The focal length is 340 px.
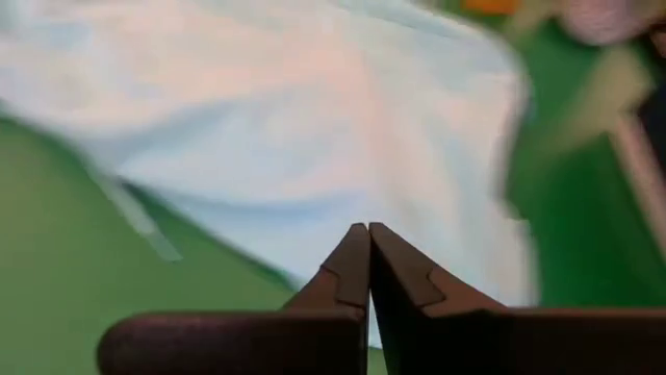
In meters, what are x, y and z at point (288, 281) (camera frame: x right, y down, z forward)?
(-0.025, 0.057, 0.205)

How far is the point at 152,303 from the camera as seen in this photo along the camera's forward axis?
0.184 meters

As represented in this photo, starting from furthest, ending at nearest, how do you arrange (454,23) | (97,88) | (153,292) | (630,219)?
(454,23) > (630,219) > (97,88) > (153,292)

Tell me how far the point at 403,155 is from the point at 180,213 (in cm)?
16.7

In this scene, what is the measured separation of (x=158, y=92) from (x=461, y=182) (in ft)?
0.778

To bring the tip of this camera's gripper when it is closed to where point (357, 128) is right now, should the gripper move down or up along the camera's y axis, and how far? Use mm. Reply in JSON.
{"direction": "up", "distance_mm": 66}

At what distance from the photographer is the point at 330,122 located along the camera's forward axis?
268mm

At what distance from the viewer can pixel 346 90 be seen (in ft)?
0.939

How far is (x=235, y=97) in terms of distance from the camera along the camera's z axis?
0.845ft

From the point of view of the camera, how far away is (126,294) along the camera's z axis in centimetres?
18.4

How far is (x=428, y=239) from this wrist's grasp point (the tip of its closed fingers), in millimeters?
143

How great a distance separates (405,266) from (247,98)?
0.720 ft

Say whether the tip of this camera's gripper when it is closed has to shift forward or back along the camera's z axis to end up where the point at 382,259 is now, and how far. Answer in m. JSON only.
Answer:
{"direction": "back", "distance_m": 0.028}

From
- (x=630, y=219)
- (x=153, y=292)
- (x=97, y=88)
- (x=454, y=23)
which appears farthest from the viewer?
(x=454, y=23)

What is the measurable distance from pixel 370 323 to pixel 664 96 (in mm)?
295

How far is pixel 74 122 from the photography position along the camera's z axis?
0.721 feet

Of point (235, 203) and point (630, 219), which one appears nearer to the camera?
point (235, 203)

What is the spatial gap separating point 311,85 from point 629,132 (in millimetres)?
288

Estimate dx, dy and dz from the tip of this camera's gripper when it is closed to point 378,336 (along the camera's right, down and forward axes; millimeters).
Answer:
(18, 70, 91)

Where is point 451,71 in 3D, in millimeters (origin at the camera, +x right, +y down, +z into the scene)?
(116, -112, 324)

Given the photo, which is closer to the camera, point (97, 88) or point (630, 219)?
point (97, 88)

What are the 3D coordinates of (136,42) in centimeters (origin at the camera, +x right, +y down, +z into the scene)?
(-14.9, -11.2, 25.8)

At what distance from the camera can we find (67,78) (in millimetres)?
232

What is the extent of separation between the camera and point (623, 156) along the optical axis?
308mm

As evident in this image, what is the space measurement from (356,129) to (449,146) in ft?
0.262

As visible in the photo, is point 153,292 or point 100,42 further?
point 100,42

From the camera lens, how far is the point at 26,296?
174mm
